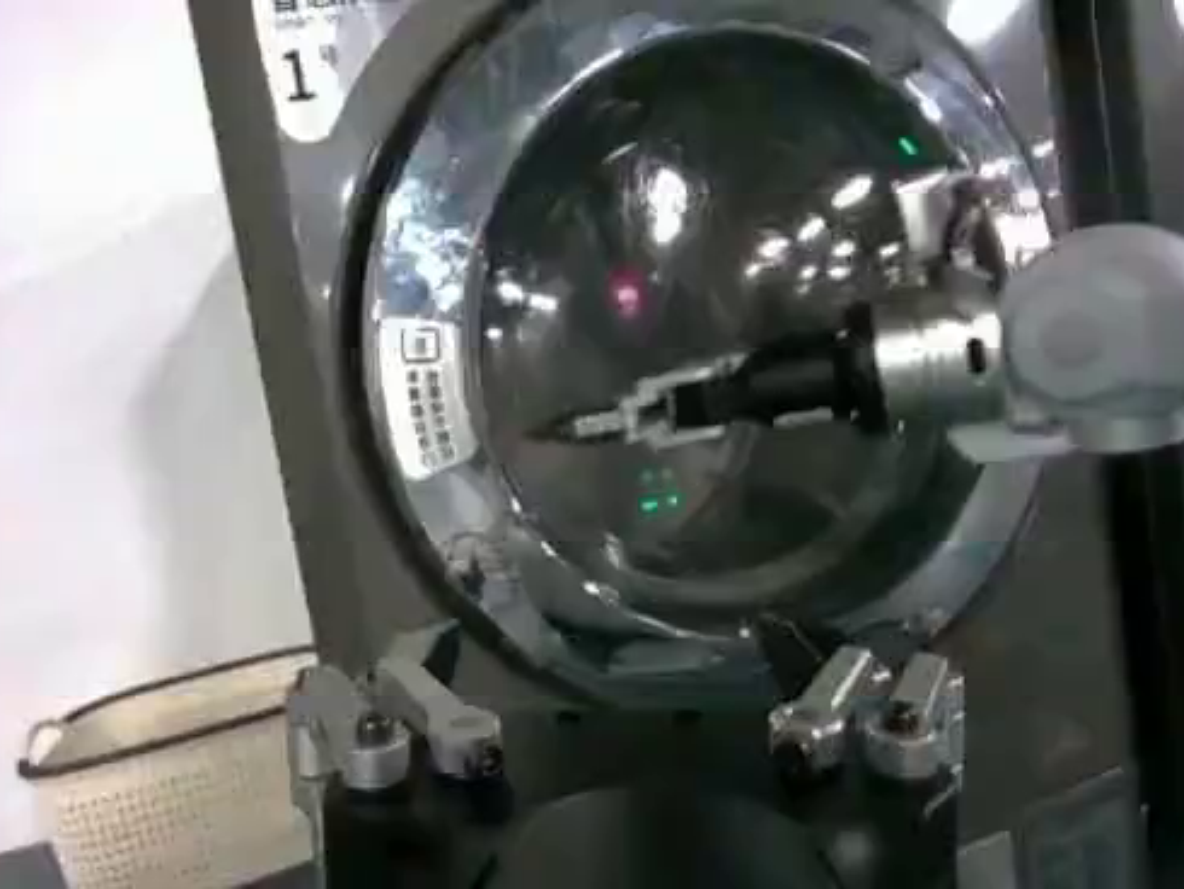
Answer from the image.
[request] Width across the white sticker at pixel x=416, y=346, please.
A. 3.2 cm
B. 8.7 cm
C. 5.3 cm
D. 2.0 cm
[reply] C
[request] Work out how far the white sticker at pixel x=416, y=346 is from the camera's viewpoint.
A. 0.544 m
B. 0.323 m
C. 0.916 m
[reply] A
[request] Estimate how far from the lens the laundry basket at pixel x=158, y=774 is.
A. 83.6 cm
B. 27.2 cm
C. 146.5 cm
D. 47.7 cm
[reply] A
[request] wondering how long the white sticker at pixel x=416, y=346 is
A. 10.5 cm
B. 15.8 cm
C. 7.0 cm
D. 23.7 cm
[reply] A
